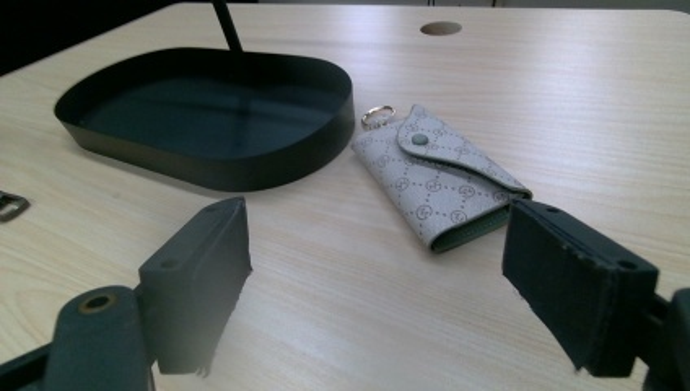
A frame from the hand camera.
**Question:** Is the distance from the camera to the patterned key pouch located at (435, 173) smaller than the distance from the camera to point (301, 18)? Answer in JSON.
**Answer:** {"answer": true}

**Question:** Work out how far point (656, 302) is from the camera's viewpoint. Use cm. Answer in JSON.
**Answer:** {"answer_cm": 6.3}

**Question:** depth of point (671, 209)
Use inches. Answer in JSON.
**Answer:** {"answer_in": 7.6}

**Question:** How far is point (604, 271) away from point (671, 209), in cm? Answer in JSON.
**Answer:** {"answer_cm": 18.9}

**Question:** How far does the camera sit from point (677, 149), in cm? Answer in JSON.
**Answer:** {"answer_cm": 22.7}

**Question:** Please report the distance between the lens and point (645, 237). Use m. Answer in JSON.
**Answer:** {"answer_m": 0.183}

